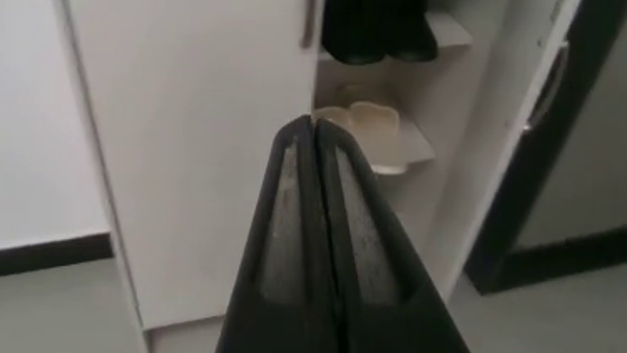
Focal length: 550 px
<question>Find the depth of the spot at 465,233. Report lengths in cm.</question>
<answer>83.8 centimetres</answer>
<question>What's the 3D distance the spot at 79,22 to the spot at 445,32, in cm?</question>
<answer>47.5 centimetres</answer>
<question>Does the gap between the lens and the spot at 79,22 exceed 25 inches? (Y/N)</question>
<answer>N</answer>
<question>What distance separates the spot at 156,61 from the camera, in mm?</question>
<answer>513 millimetres</answer>
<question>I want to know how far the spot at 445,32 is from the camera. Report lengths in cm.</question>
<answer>73.9 centimetres</answer>
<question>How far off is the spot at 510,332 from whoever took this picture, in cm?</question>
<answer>108.8 centimetres</answer>
